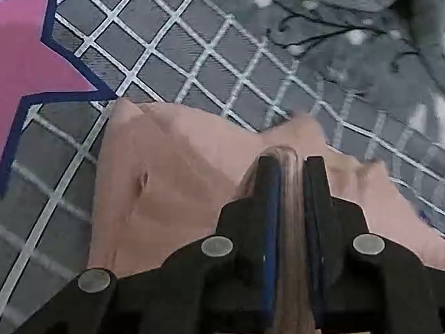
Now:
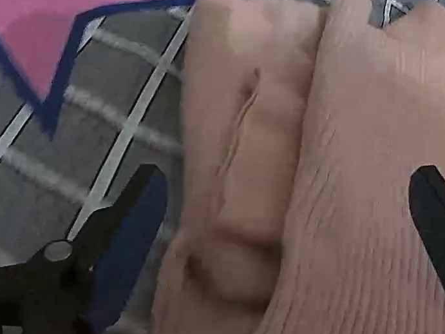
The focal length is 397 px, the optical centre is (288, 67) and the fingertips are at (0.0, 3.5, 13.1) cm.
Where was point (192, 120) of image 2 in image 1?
[100, 200]
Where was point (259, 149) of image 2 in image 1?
[144, 234]
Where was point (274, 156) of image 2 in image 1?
[156, 240]
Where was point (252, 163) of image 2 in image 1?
[138, 244]
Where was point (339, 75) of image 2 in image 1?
[218, 174]
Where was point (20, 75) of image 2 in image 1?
out of view
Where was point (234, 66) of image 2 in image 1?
[134, 160]
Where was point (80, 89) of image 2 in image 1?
[21, 163]
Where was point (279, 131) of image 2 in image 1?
[162, 221]
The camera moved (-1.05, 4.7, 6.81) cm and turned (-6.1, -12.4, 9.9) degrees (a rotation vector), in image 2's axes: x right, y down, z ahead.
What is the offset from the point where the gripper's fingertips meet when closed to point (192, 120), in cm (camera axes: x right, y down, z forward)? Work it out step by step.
Match in image 1: (100, 200)
Lens distortion: too large to triangulate
Estimated depth: about 15.0 cm
Right of the camera: about -3.8 cm
Down from the camera: about 2.0 cm
Offset = (right, down, depth) - fingertips = (-3.8, 2.0, 15.0) - (0.0, 3.5, 13.1) = (-3.8, -1.5, 1.9) cm
Would closing now pinch that exact spot? no
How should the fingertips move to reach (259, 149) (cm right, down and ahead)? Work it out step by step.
Match in image 1: (144, 234)
Lens distortion: too large to triangulate
Estimated depth: about 14.4 cm
Right of the camera = (x - centre x) * depth / focal length = (259 - 288) * 14.4 / 397 = -1.1 cm
Down from the camera = (y - centre y) * depth / focal length = (149 - 67) * 14.4 / 397 = 3.0 cm
Offset = (right, down, depth) - fingertips = (-1.1, 3.0, 14.4) - (0.0, 3.5, 13.1) = (-1.1, -0.5, 1.3) cm
Would closing now pinch that exact spot? maybe
